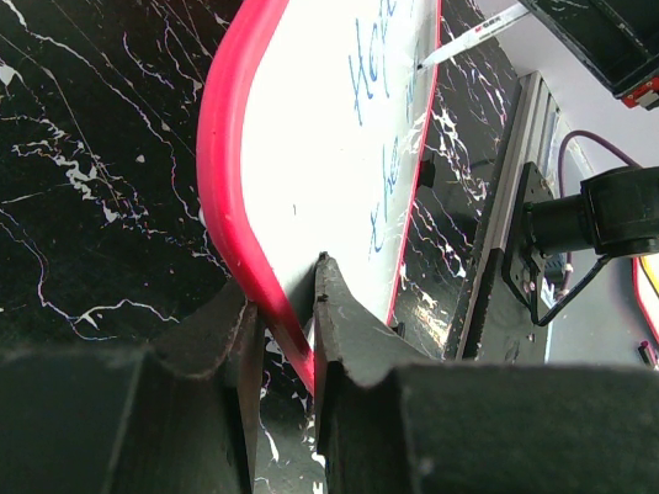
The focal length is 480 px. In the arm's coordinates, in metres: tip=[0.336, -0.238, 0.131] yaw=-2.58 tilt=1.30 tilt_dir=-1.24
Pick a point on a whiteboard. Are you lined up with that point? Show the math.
Whiteboard: pixel (315, 154)
Where the gripper would land if it went straight down: (128, 310)
Gap right in the picture: about -0.013 m, after correcting for the viewing angle (in raw pixels, the point is right of the landing spot)
Gap up in the picture: about 0.025 m
Picture right, in the arm's axes = (cos(yaw), sin(yaw)) = (cos(-2.58), sin(-2.58)) = (-0.846, -0.533)
Picture up, in the arm's axes = (-sin(yaw), cos(yaw)) = (0.533, -0.846)
Move = gap right * picture right + gap up * picture up = -0.013 * (-0.846, -0.533) + 0.025 * (0.533, -0.846) = (0.024, -0.014) m
Goal = tip + move = (0.336, -0.238) + (0.024, -0.014) = (0.360, -0.252) m
Distance to move = sqrt(0.024^2 + (-0.014)^2) = 0.028 m
Lined up (within 0.02 m)? 0.028 >= 0.02, so no
